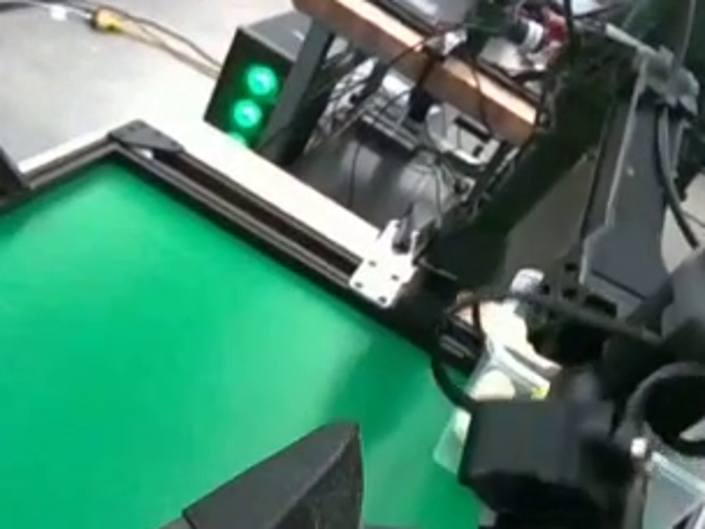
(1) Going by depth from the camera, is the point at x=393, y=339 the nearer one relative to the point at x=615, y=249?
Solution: Nope.
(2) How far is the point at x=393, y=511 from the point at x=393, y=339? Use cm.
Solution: 22.9 cm.
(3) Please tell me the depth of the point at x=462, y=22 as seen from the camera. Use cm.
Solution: 191.3 cm.
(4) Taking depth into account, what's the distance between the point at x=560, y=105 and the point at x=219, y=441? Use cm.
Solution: 37.6 cm.
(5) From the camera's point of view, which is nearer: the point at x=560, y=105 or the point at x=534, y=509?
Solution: The point at x=534, y=509.
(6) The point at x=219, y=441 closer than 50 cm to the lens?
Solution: Nope.
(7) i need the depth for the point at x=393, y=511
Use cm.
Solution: 62.4 cm.
